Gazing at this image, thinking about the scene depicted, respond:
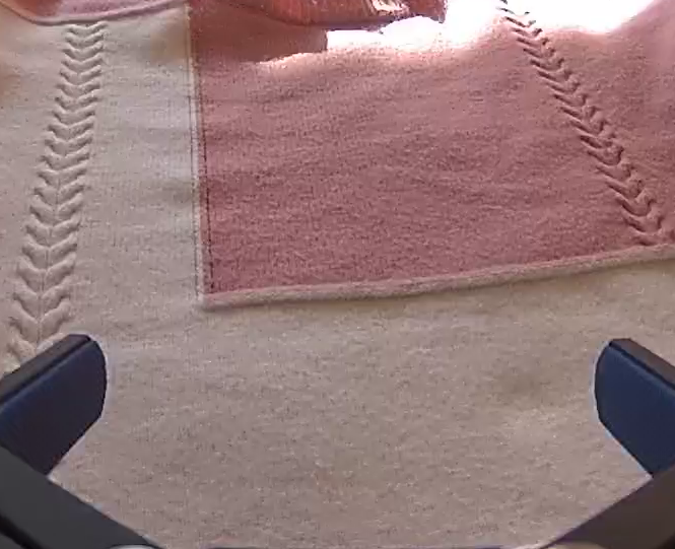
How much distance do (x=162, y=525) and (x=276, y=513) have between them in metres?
0.030

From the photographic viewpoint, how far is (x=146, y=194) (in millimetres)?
279

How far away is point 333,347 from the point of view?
0.237 meters

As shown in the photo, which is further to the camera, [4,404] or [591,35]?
[591,35]

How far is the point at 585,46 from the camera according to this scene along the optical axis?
37.9 cm

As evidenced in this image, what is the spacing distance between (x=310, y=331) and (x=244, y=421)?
0.040 meters

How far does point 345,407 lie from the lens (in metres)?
0.222

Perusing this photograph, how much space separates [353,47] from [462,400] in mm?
208

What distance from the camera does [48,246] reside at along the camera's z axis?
0.839 ft

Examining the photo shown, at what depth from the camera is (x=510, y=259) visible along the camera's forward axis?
10.61 inches

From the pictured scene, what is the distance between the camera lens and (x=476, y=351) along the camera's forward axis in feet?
0.790

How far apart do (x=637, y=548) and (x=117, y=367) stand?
0.601ft

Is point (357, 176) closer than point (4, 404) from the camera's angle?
No

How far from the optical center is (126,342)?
230 millimetres

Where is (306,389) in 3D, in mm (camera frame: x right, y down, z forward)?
(-9, 34, 224)

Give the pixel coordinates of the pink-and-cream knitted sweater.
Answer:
(362, 192)

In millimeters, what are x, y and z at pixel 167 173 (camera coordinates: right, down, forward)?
(-67, -39, 290)

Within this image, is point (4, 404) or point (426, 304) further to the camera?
point (426, 304)
